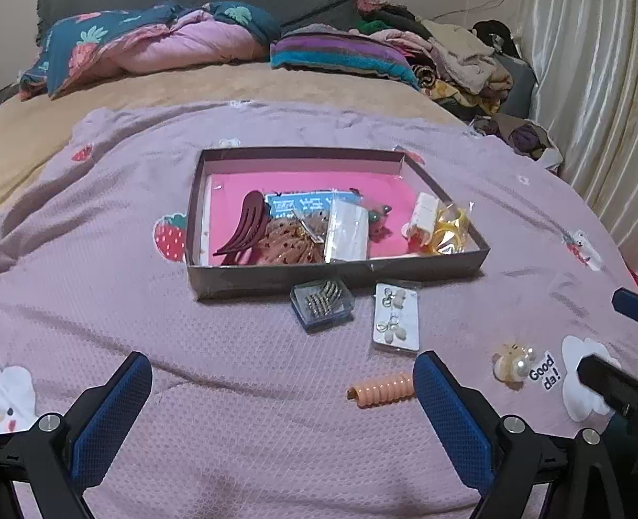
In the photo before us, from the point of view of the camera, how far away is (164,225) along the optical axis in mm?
314

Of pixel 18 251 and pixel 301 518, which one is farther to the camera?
pixel 18 251

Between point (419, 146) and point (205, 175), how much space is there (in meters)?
0.413

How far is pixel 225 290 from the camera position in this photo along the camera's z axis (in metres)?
0.259

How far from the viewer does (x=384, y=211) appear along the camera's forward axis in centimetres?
34.6

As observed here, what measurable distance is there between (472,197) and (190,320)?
0.443 m

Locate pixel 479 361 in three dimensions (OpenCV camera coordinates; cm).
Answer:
(14.6, 8.9, 25.3)

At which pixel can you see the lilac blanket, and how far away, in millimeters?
[228, 458], 168 millimeters

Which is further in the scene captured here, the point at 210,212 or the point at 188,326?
the point at 210,212

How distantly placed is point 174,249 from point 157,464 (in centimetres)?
20.6

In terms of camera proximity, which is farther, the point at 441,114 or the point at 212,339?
the point at 441,114

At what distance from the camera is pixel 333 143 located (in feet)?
1.738

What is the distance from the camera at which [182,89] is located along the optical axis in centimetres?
78.2

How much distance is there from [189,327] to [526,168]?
767 millimetres

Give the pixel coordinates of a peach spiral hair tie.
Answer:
(380,389)

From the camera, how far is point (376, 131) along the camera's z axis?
0.613 metres

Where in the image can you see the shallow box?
(333,272)

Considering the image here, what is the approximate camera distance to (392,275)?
293mm

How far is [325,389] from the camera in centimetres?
21.8

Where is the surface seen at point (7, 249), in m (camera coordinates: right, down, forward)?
(-0.353, -0.015, 0.238)
